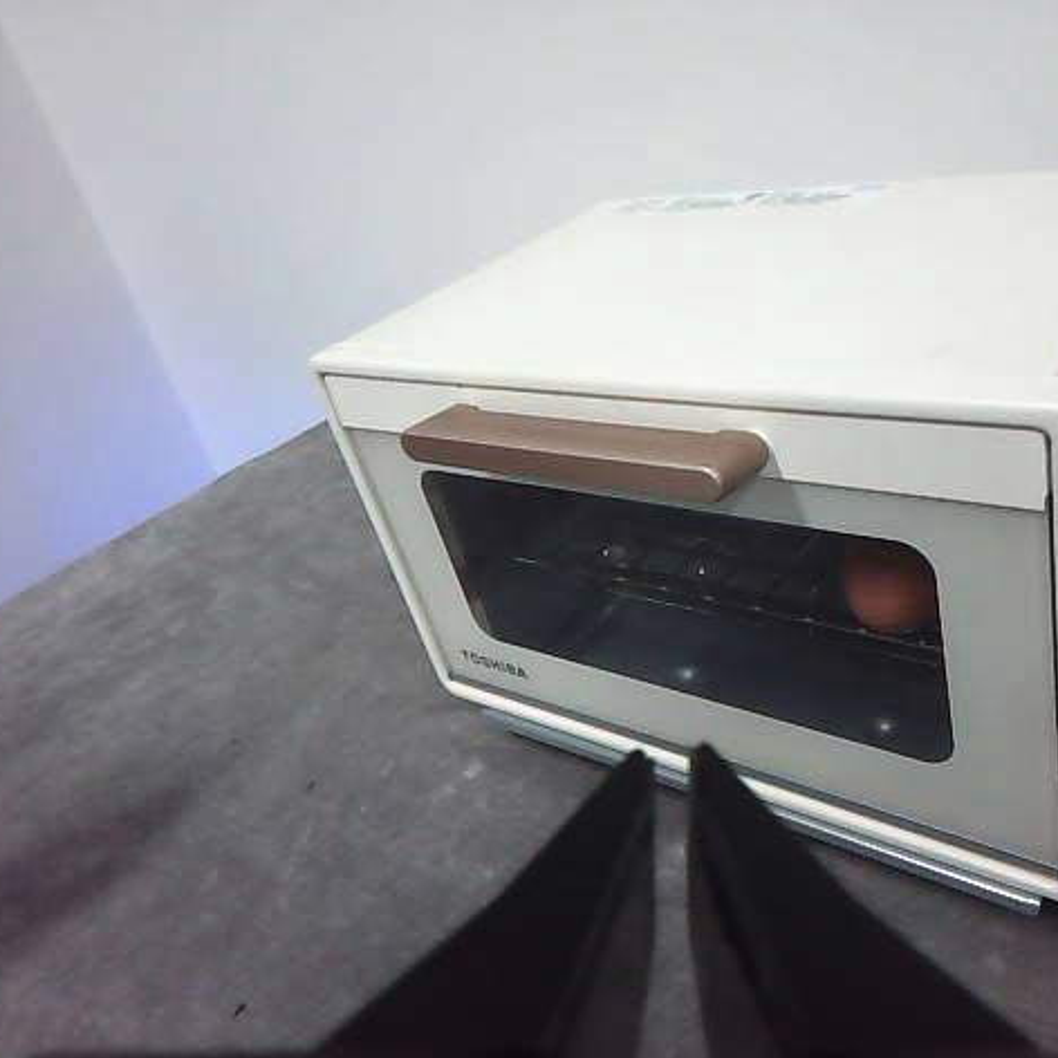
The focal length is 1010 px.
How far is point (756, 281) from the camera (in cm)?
37.5
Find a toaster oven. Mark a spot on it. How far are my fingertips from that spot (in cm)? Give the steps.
Where the fingertips would meet: at (673, 777), depth ≈ 12.3 cm
Toaster oven: at (933, 494), depth ≈ 27.5 cm
Forward = object depth − fingertip depth = 27.5 − 12.3 = 15.2 cm
Right of the fingertips ≈ 7.2 cm
Down from the fingertips ≈ -4.1 cm
Distance = √(forward² + right² + down²) = √(15.2² + 7.2² + (-4.1)²) = 17.3 cm
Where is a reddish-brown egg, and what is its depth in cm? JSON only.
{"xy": [888, 581], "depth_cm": 31.9}
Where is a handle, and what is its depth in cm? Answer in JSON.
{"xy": [680, 465], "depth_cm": 28.8}
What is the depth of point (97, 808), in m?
0.52
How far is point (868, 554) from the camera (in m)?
0.32
